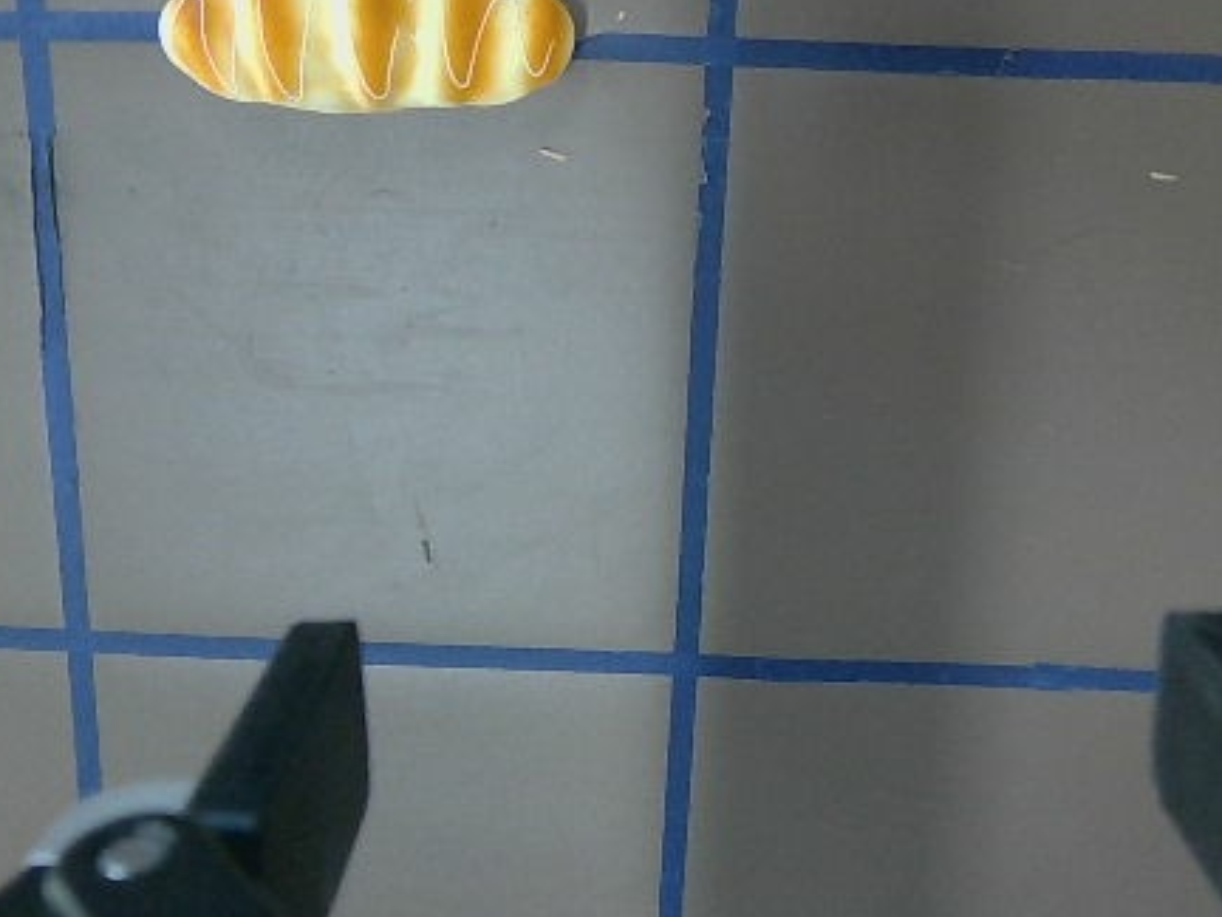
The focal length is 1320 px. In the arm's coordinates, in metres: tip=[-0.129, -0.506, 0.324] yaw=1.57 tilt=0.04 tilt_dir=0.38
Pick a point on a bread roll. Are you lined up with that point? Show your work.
Bread roll: pixel (369, 18)
Where the gripper would land: (705, 218)
Gap right in the picture ≈ -0.108 m
Gap up in the picture ≈ 0.071 m
Picture right, in the arm's axes = (cos(yaw), sin(yaw)) = (cos(1.57), sin(1.57)) = (0.001, 1.000)
Picture up, in the arm's axes = (-sin(yaw), cos(yaw)) = (-1.000, 0.001)
Move = gap right × picture right + gap up × picture up = -0.108 × (0.001, 1.000) + 0.071 × (-1.000, 0.001) = (-0.071, -0.108) m
Goal = tip + move = (-0.129, -0.506) + (-0.071, -0.108) = (-0.200, -0.614) m
Length of the move = √((-0.071)² + (-0.108)²) = 0.129 m
Lined up (within 0.02 m)? 0.129 ≥ 0.02, so no
